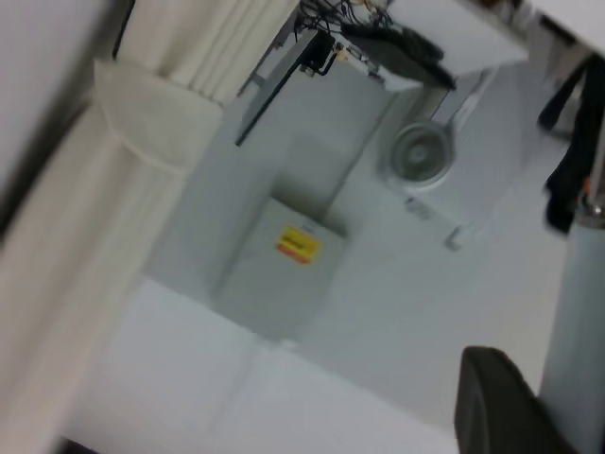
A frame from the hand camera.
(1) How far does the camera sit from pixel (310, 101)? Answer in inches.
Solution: 111.1 inches
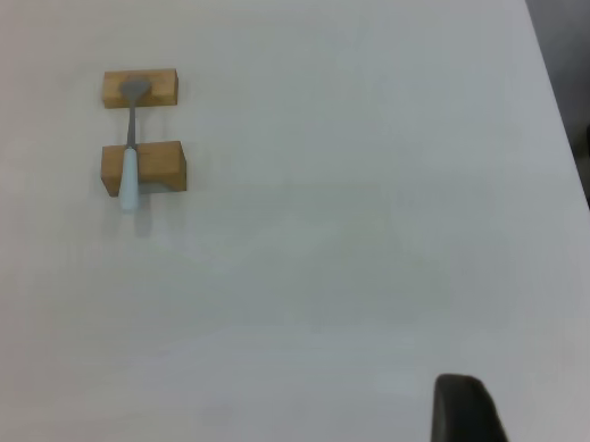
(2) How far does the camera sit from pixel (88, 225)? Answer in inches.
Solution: 21.9 inches
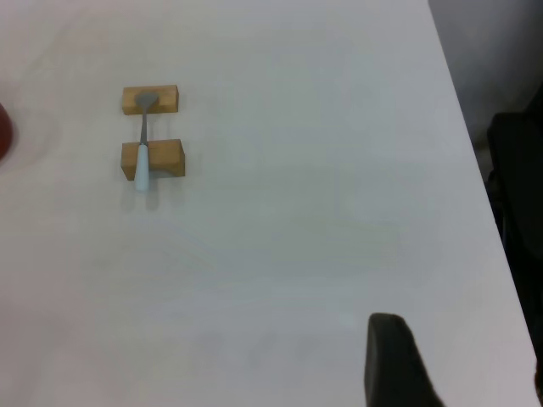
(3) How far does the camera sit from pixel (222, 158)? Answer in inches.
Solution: 23.0 inches
